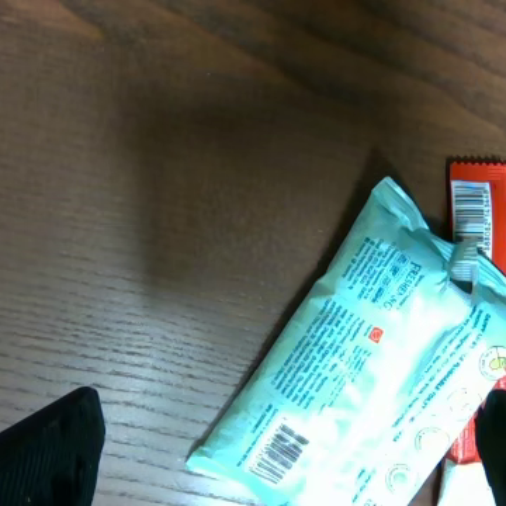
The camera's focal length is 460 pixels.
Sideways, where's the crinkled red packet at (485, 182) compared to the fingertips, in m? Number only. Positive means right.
0.080

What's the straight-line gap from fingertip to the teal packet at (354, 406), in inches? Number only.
3.1

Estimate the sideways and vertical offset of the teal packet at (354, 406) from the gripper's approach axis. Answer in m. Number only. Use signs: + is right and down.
0.025, 0.051

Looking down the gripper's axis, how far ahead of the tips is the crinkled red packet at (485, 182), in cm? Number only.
10.7

